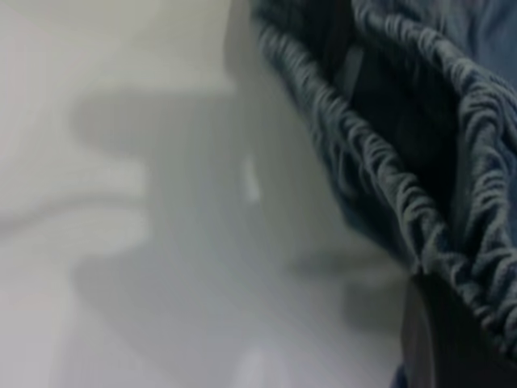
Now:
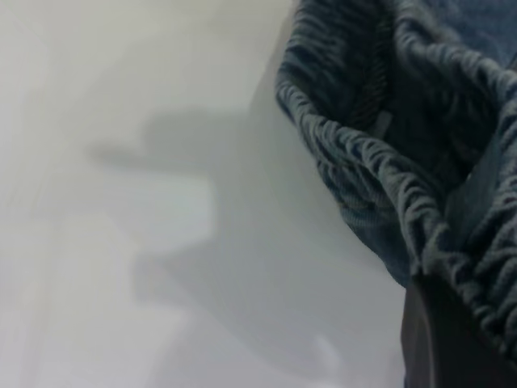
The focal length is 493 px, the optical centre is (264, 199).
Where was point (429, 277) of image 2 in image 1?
on the gripper
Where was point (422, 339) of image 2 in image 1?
on the gripper
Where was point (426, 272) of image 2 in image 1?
on the gripper
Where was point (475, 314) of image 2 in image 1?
on the gripper
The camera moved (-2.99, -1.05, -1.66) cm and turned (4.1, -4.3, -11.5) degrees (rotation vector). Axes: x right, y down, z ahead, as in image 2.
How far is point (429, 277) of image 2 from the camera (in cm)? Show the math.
Same point in image 1: it moves with the camera, so can't triangulate
Depth ≈ 12.3 cm
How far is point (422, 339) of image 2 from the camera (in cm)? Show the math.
Same point in image 1: it moves with the camera, so can't triangulate
Depth ≈ 10.8 cm
